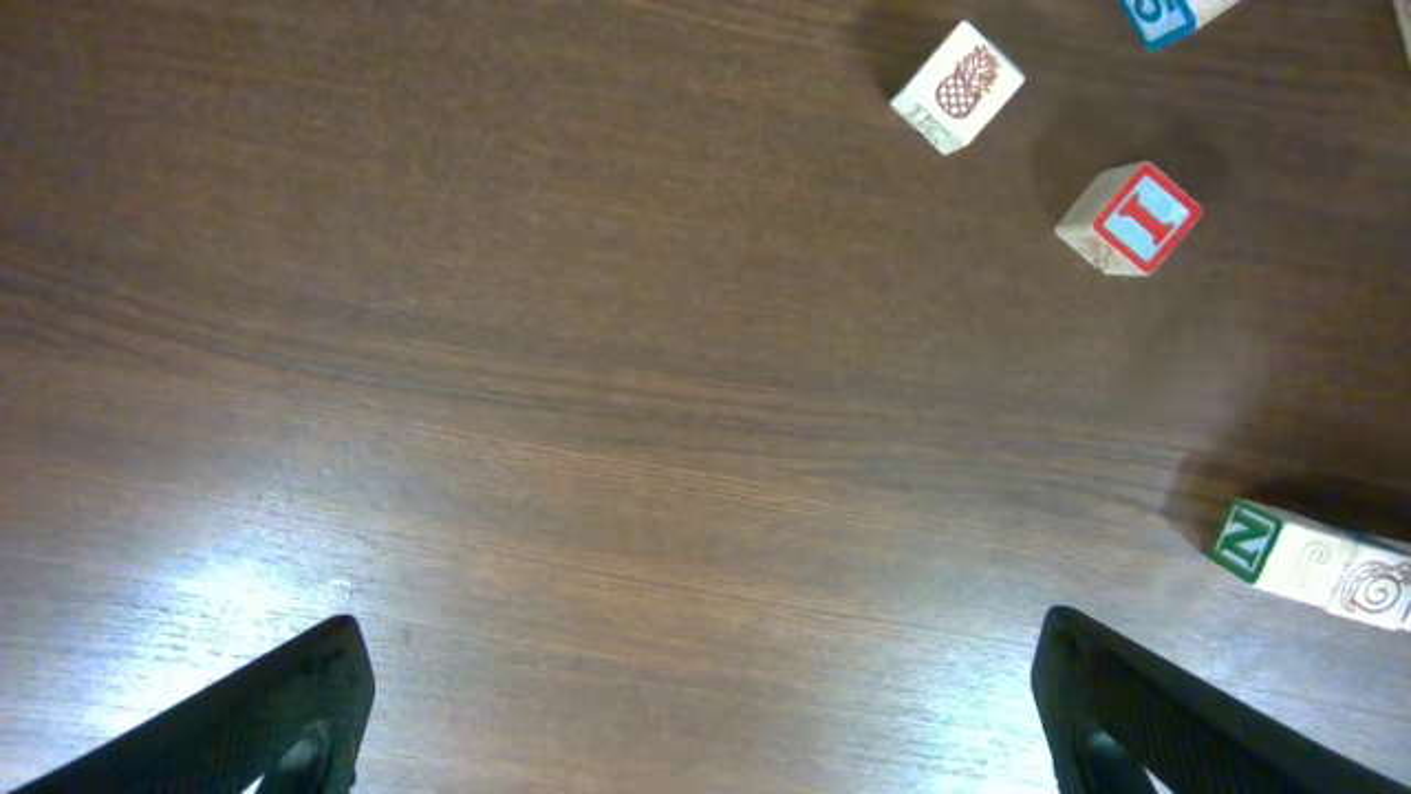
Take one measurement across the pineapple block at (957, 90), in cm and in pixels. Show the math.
Real size ≈ 3.0 cm
Edge pixels: (927, 63), (991, 121)
Size in the image = √((991 - 927)² + (121 - 63)²) = 86 px
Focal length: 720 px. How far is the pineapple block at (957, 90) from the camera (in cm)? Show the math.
Distance = focal length × real size / size in the image = 720 × 3.0 / 86 = 25.1 cm
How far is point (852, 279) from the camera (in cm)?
29.2
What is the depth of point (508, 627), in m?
0.33
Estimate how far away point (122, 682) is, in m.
0.34
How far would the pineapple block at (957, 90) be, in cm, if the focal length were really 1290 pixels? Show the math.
Distance = focal length × real size / size in the image = 1290 × 3.0 / 86 = 45.0 cm
